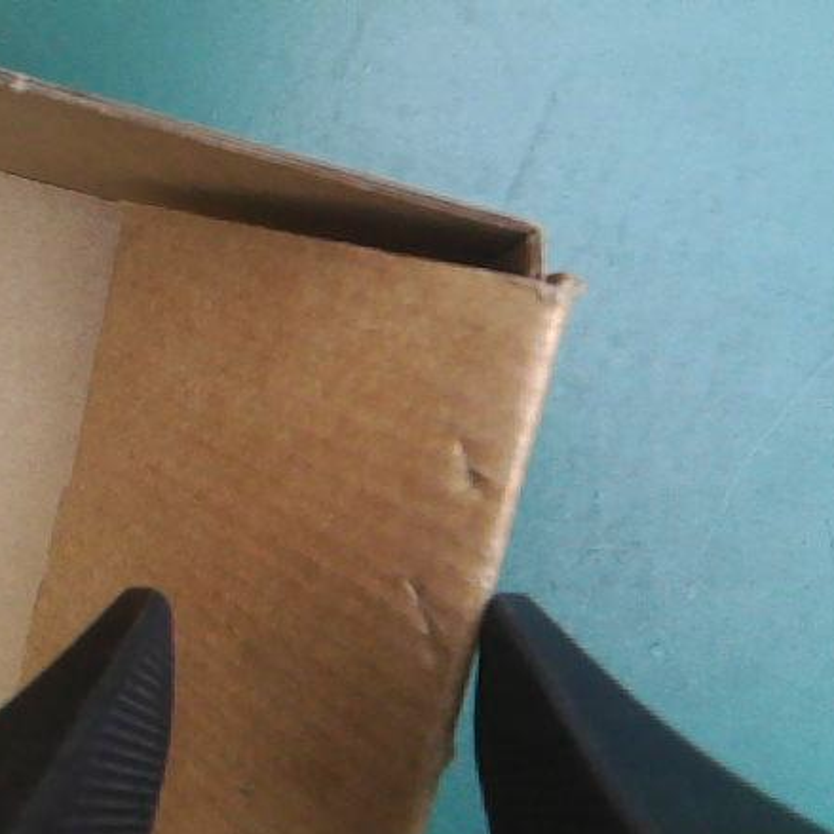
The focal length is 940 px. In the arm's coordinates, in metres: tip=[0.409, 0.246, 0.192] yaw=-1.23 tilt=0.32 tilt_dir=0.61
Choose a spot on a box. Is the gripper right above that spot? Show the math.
Box: pixel (56, 350)
Spot straight below the gripper: (329, 634)
Gap right in the image: about -0.072 m
Gap up in the image: about 0.039 m
Image right, in the arm's axes = (cos(yaw), sin(yaw)) = (cos(-1.23), sin(-1.23)) = (0.334, -0.942)
Image up, in the arm's axes = (-sin(yaw), cos(yaw)) = (0.942, 0.334)
Move = gap right * image right + gap up * image up = -0.072 * (0.334, -0.942) + 0.039 * (0.942, 0.334) = (0.013, 0.081) m
Goal = tip + move = (0.409, 0.246) + (0.013, 0.081) = (0.422, 0.327) m
Distance to move = sqrt(0.013^2 + 0.081^2) = 0.082 m
Lined up (within 0.02 m)? 0.082 >= 0.02, so no
